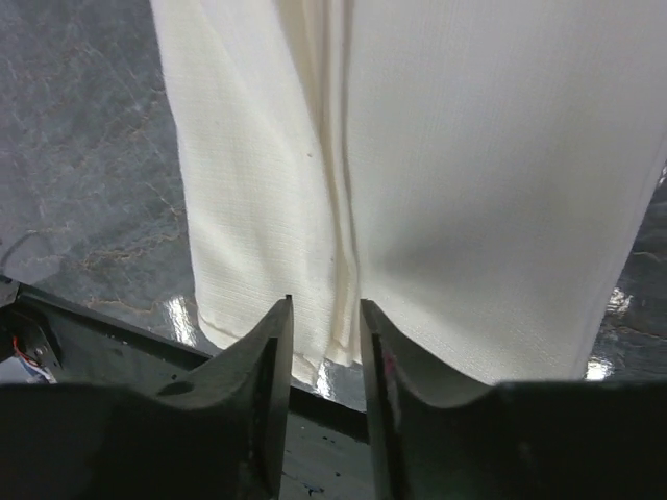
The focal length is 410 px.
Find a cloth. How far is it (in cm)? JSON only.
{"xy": [448, 161], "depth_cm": 13.1}
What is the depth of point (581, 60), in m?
0.102
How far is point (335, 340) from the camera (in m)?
0.182
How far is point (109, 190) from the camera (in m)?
0.240
